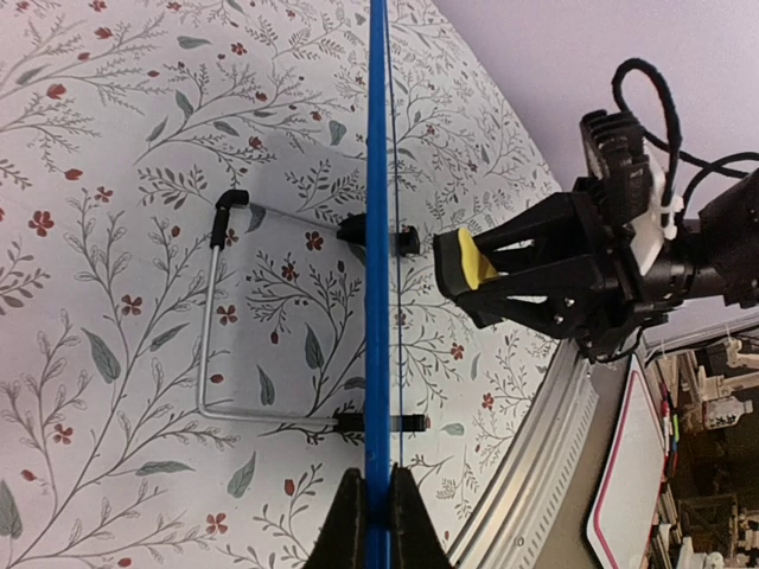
[request] Would you say the eraser is left or right of the gripper?
[reply] right
